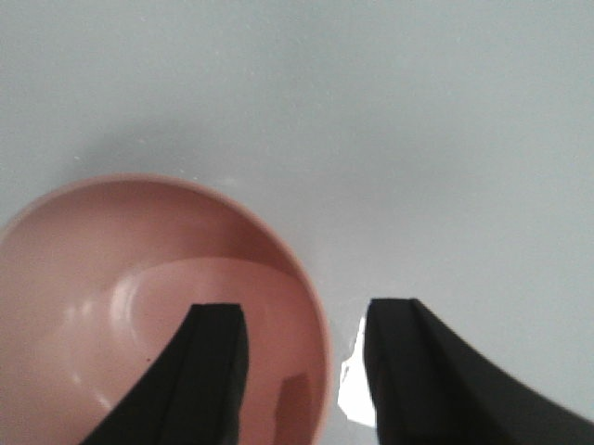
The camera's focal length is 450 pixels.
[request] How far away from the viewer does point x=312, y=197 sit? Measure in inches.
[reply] 8.4 inches
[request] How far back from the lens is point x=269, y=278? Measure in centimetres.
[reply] 20.7 centimetres
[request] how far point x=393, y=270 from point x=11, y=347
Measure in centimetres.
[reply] 15.7 centimetres
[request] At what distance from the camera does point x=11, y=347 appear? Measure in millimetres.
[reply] 167 millimetres
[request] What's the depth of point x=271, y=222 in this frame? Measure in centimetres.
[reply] 21.2 centimetres
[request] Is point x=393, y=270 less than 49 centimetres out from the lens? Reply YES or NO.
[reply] YES
